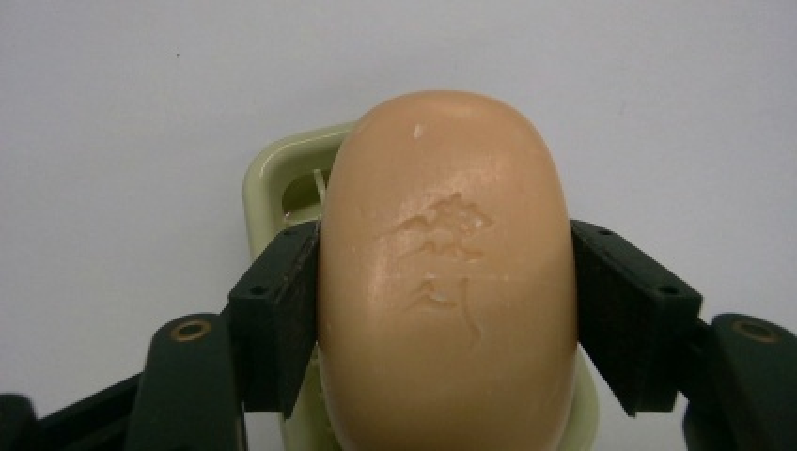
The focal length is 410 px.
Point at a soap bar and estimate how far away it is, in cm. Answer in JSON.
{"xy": [446, 269], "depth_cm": 7.4}
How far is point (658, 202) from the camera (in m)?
0.168
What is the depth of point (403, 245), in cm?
7.5
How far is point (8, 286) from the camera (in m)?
0.154
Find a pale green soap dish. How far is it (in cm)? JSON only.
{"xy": [286, 179], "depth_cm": 14.3}
